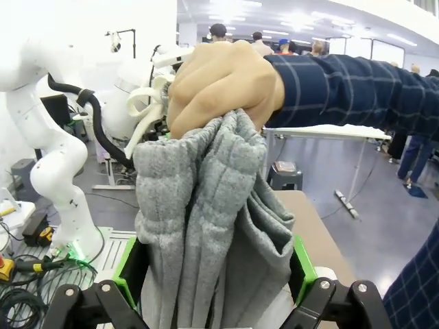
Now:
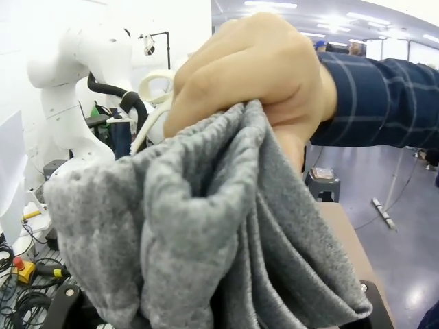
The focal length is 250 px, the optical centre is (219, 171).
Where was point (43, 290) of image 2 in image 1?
[24, 286]
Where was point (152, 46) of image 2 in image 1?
[118, 43]
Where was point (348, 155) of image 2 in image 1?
[310, 150]
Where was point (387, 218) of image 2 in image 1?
[350, 209]
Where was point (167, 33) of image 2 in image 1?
[133, 31]
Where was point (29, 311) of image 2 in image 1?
[13, 308]
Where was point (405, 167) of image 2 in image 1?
[367, 160]
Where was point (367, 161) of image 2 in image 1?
[329, 154]
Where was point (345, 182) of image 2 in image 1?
[307, 175]
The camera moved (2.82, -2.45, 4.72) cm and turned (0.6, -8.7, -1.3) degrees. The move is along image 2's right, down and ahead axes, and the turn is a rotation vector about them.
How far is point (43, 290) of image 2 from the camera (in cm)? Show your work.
Same point in image 1: (24, 286)
Lens distortion: too large to triangulate
Depth by eye ≈ 61.2 cm
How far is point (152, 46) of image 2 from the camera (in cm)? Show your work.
Same point in image 1: (118, 43)
Lens distortion: too large to triangulate
Depth by eye ≈ 226.4 cm
